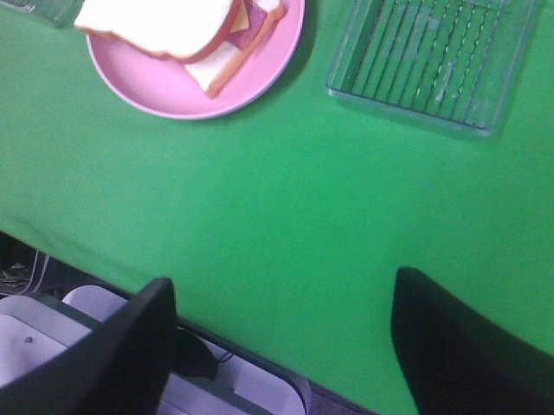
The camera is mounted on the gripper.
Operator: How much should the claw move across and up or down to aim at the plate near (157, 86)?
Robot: 10.8 cm left, then 1.9 cm up.
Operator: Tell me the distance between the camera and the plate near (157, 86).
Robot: 41.4 cm.
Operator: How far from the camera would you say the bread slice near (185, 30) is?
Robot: 37.1 cm.
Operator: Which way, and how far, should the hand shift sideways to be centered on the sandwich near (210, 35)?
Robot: 5.0 cm left.
